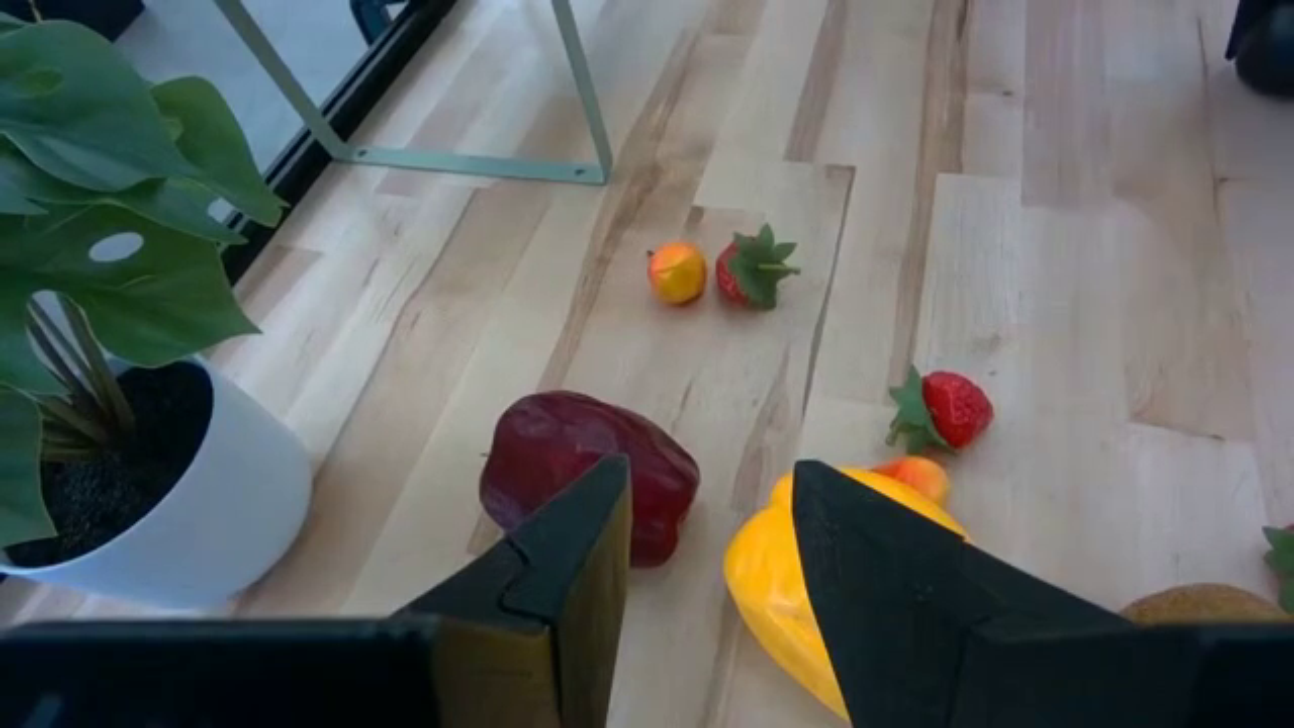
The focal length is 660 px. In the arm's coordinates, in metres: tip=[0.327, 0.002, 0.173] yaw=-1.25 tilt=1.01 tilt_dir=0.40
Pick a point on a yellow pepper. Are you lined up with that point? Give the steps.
Yellow pepper: at (761, 563)
Going straight down, the gripper lands at: (734, 693)
Gap right in the picture: about 0.011 m
Gap up in the picture: about 0.027 m
Picture right, in the arm's axes = (cos(yaw), sin(yaw)) = (cos(-1.25), sin(-1.25)) = (0.315, -0.949)
Picture up, in the arm's axes = (-sin(yaw), cos(yaw)) = (0.949, 0.315)
Move = gap right * picture right + gap up * picture up = 0.011 * (0.315, -0.949) + 0.027 * (0.949, 0.315) = (0.029, -0.002) m
New position = tip + move = (0.327, 0.002) + (0.029, -0.002) = (0.356, 0.000) m
Length of the move = sqrt(0.029^2 + (-0.002)^2) = 0.029 m
Lined up (within 0.02 m)? 0.029 >= 0.02, so no
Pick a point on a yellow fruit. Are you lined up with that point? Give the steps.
Yellow fruit: at (676, 269)
Going straight down, the gripper lands at: (734, 693)
Gap right in the picture: about -0.015 m
Gap up in the picture: about 0.186 m
Picture right, in the arm's axes = (cos(yaw), sin(yaw)) = (cos(-1.25), sin(-1.25)) = (0.315, -0.949)
Picture up, in the arm's axes = (-sin(yaw), cos(yaw)) = (0.949, 0.315)
Move = gap right * picture right + gap up * picture up = -0.015 * (0.315, -0.949) + 0.186 * (0.949, 0.315) = (0.172, 0.073) m
New position = tip + move = (0.327, 0.002) + (0.172, 0.073) = (0.499, 0.075) m
Length of the move = sqrt(0.172^2 + 0.073^2) = 0.187 m
Lined up (within 0.02 m)? 0.187 >= 0.02, so no
